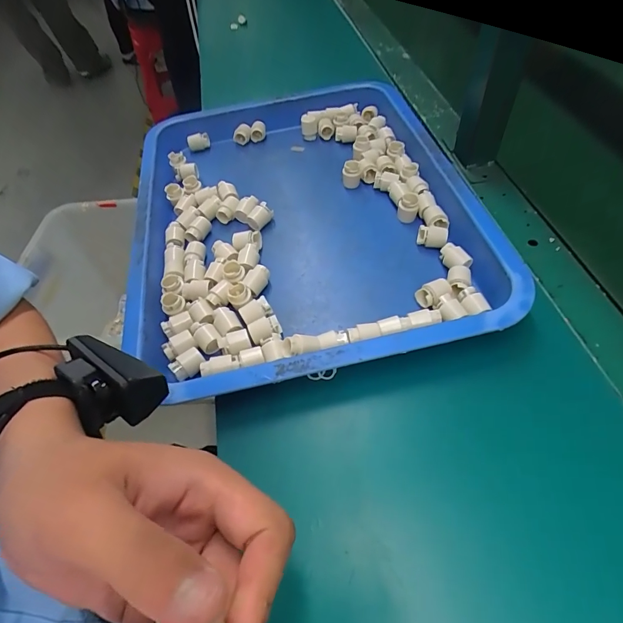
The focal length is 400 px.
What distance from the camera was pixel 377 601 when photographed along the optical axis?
0.24m

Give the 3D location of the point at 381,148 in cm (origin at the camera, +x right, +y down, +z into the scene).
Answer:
(8.6, -19.8, 48.4)

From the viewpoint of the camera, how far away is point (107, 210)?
1.11 meters

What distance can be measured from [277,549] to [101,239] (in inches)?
48.68

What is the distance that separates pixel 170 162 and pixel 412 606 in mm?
527

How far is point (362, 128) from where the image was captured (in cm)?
51.6

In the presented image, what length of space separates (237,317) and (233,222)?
5.47 inches

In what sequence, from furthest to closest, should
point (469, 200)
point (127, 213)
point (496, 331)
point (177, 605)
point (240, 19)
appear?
point (127, 213) > point (240, 19) > point (469, 200) > point (496, 331) > point (177, 605)

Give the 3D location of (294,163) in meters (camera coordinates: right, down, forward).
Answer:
(-0.023, -0.200, 0.536)

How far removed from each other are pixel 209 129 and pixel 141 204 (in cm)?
18.9

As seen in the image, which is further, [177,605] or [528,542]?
[528,542]

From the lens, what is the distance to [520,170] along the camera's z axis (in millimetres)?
531

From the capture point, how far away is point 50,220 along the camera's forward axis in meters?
1.17

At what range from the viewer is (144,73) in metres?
2.12

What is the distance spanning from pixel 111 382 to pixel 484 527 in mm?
261

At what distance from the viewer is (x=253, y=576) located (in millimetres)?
139

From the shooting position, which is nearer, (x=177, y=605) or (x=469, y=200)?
(x=177, y=605)

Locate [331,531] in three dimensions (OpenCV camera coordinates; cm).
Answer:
(1.3, 14.6, 26.4)

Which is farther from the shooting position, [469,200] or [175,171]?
[175,171]

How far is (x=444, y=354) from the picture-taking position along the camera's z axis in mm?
306

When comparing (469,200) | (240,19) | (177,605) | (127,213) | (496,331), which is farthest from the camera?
(127,213)

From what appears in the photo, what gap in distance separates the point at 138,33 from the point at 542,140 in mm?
2100

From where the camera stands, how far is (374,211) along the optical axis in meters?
0.45
